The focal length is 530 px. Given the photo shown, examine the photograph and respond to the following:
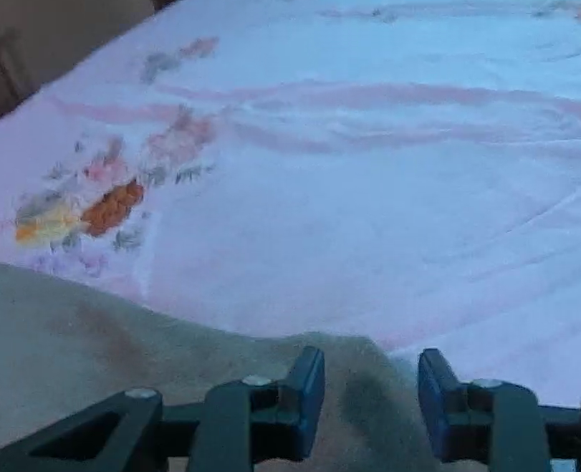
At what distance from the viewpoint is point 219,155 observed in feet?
1.369

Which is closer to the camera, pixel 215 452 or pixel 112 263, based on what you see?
pixel 215 452

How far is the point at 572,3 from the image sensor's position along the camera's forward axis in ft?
1.538

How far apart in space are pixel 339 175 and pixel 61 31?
7.038 ft

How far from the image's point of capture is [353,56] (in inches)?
19.44

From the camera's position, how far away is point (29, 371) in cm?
25.1

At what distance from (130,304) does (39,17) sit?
84.97 inches

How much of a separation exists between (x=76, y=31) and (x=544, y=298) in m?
2.332

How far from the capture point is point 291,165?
0.372 m

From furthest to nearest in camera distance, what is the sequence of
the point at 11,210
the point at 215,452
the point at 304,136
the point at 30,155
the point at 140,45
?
the point at 140,45
the point at 30,155
the point at 11,210
the point at 304,136
the point at 215,452

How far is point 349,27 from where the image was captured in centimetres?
56.3

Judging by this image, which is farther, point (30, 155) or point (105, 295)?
point (30, 155)

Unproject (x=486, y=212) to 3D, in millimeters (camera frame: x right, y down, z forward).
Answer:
(105, -13, 274)

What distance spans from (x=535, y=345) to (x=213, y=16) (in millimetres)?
698

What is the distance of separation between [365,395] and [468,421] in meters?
0.081

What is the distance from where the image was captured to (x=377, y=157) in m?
0.347

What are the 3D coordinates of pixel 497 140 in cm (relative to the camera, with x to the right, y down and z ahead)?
(13.0, -6.2, 31.9)

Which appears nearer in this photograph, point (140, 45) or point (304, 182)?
point (304, 182)

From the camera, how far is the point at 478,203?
0.283m

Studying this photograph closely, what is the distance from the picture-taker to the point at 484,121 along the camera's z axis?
1.114ft

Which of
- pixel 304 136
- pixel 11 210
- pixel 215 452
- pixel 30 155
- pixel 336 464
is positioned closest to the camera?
pixel 215 452

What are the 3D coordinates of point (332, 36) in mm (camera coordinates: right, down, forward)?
(41, -217, 556)

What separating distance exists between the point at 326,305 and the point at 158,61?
1.651 ft
